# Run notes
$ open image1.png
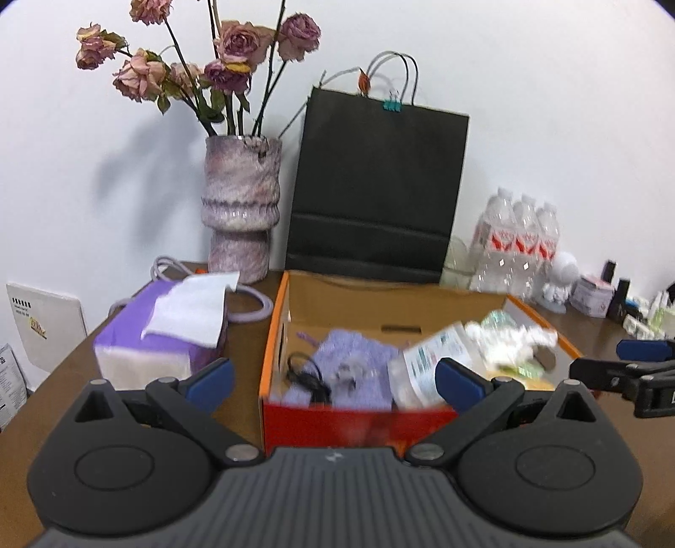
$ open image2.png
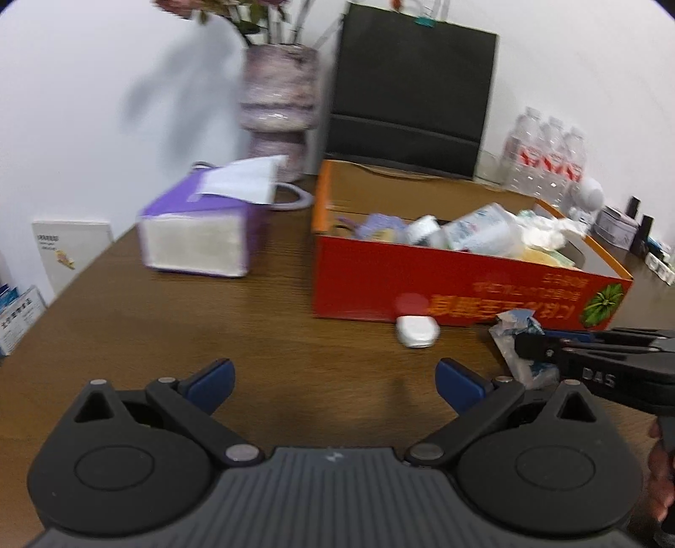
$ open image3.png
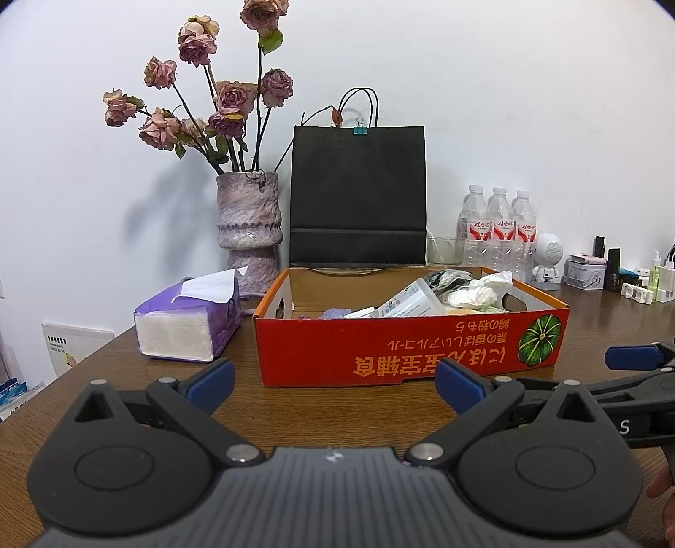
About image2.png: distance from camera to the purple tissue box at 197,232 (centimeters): 25
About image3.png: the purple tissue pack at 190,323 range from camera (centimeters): 32
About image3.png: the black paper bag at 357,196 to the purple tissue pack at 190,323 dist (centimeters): 38
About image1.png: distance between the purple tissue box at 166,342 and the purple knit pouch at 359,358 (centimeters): 20
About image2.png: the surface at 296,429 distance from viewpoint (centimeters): 16
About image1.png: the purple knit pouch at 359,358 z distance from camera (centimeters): 34
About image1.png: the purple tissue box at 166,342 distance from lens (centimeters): 23
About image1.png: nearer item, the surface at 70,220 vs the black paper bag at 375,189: black paper bag at 375,189
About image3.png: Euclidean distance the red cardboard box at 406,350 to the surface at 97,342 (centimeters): 98
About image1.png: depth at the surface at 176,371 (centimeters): 22
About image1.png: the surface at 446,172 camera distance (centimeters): 44
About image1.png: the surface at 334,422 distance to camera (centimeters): 19
